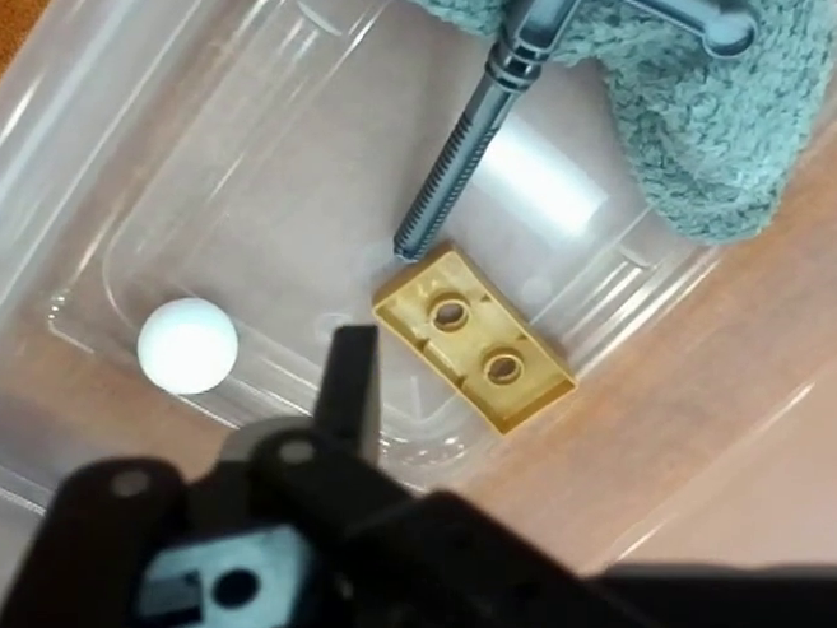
Query: Say someone nudges the white ball straight toward the middle of the picture. Would it slide right or left?
[A] right
[B] left
Result: A
Query: Is it false or true that the yellow block at (474,342) lies on the side of the white ball opposite the left?
[A] true
[B] false
Result: A
